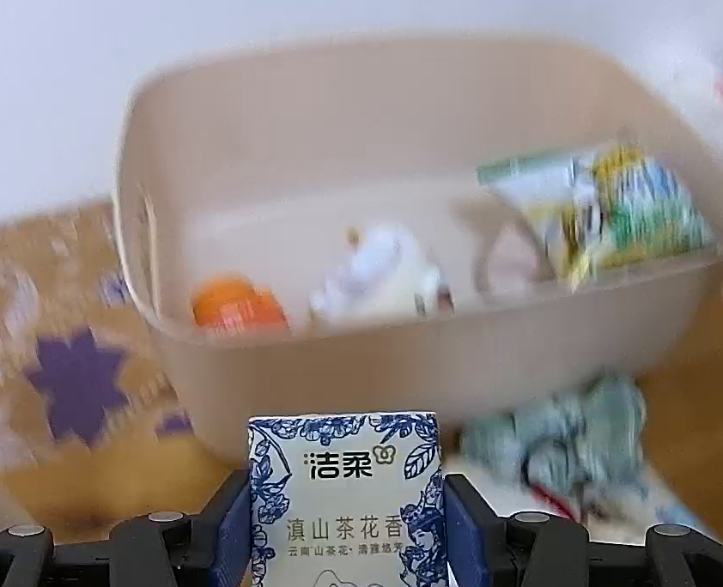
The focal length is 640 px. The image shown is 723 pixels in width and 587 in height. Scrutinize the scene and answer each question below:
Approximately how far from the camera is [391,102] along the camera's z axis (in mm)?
390

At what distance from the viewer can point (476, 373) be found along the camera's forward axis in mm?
270

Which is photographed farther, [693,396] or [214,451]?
[693,396]

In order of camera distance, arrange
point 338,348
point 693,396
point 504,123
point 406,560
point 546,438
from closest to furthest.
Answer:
point 406,560
point 338,348
point 546,438
point 693,396
point 504,123

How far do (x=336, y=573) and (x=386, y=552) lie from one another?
0.011 m

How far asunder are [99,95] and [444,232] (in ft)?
0.811

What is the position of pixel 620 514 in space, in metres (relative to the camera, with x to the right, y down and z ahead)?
(0.123, 0.102, 0.274)

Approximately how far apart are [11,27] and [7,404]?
231 mm

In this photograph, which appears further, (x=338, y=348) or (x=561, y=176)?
(x=561, y=176)

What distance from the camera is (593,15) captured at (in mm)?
426

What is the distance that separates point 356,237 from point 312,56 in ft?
0.387

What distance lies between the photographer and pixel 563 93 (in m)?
0.394

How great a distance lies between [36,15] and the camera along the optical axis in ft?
1.102

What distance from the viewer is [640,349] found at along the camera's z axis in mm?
304

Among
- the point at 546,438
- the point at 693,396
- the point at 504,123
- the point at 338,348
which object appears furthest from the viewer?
the point at 504,123

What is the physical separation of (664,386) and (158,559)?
0.334 meters

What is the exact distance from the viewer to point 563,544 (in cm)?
9.0

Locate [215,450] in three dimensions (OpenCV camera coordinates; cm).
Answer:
(-6.8, 7.3, 29.0)

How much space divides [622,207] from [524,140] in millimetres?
179

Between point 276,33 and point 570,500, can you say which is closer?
point 570,500

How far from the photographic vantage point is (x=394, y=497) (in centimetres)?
12.3

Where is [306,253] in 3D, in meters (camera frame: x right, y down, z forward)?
(-0.034, -0.025, 0.402)

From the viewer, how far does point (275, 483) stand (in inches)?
4.88
